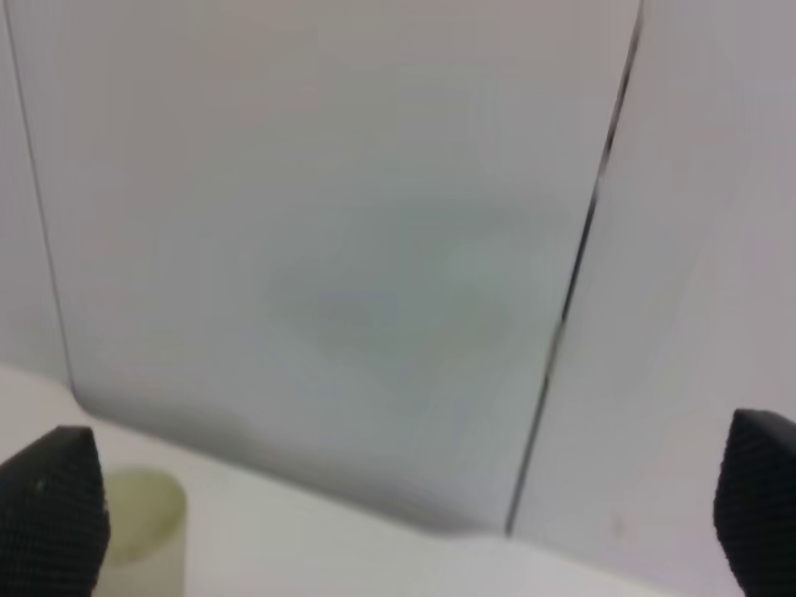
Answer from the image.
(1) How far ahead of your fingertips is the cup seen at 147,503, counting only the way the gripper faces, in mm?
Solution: 291 millimeters
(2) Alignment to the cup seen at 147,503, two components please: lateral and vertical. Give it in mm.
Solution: Left: 159 millimeters, down: 223 millimeters
